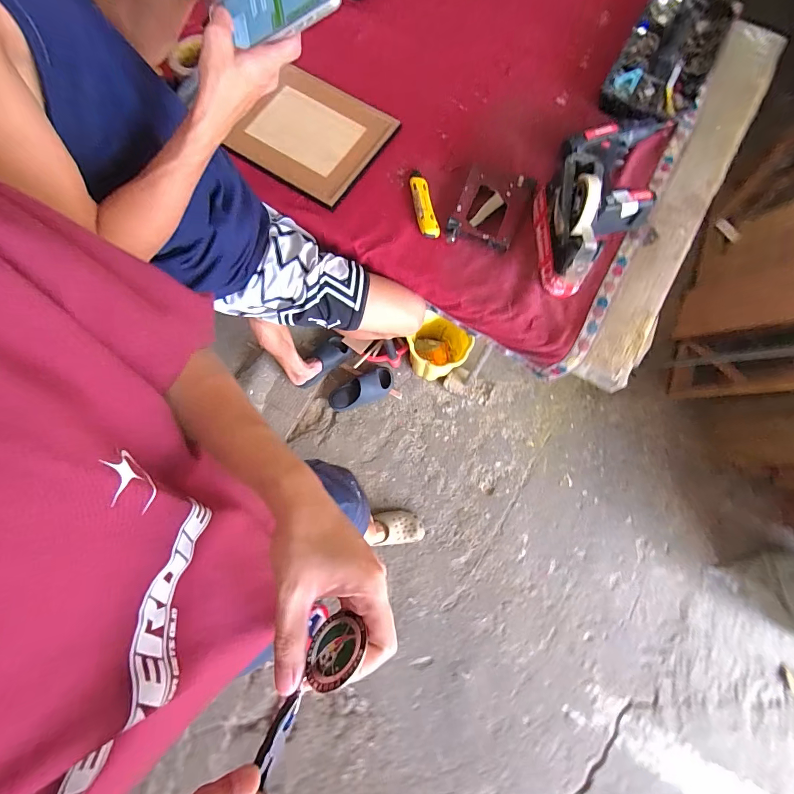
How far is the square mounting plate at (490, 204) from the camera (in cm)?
69.5
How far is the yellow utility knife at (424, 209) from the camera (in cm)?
70.1
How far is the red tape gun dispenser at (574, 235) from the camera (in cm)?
63.8
